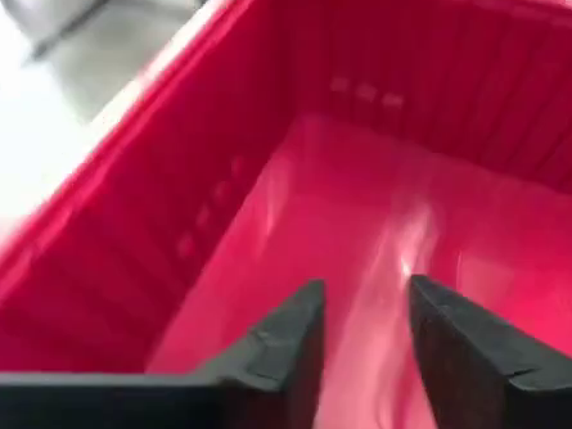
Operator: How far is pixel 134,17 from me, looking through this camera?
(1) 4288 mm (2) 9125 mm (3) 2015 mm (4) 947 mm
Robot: 3
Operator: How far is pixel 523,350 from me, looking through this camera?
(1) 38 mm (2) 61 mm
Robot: 2
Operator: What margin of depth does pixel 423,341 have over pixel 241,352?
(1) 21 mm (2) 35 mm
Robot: 1
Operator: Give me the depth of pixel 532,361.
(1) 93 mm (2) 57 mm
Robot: 2
